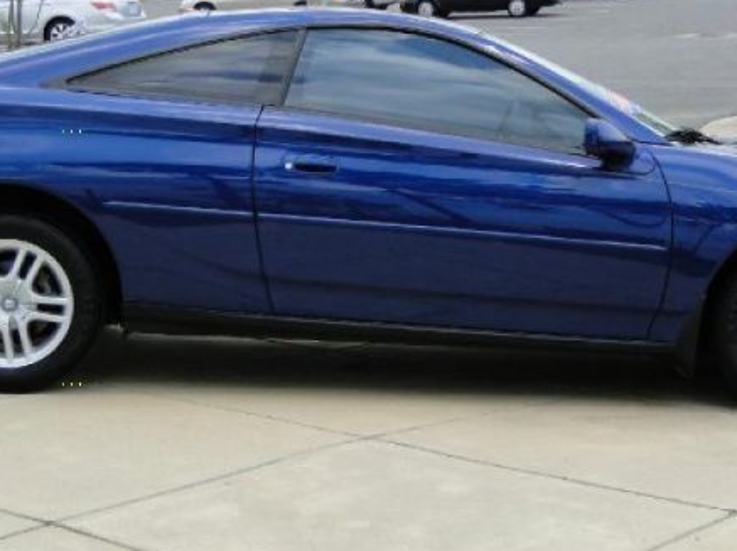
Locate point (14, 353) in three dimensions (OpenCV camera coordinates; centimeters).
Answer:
(-140, 31, 700)

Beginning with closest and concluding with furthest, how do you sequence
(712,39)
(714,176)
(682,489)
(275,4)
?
(682,489)
(714,176)
(712,39)
(275,4)

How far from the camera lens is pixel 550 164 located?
6835 mm

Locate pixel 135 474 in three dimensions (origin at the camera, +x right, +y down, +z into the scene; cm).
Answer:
(-78, 67, 594)

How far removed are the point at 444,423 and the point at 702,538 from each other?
1586mm

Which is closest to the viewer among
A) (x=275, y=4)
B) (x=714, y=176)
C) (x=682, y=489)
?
(x=682, y=489)

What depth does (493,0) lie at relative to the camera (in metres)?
43.9

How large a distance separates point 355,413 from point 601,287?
1.07m

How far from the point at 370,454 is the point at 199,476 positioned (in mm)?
637

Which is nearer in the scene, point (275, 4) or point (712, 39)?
point (712, 39)

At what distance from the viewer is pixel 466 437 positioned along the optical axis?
6.46 metres

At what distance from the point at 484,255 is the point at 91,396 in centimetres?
167

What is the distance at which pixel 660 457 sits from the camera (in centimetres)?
619

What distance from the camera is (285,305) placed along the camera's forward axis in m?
6.92

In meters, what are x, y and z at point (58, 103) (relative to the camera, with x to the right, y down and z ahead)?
(-1.23, -0.68, 7.06)

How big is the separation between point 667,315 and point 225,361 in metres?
2.05

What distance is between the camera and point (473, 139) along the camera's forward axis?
22.7 ft

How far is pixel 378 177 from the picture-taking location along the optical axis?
6834mm

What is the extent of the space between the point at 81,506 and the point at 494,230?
6.75ft

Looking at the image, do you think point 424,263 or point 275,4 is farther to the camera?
point 275,4

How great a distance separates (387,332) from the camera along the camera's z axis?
6923 millimetres

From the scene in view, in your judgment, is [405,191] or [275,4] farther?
[275,4]

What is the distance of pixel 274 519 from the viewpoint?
5.45 meters
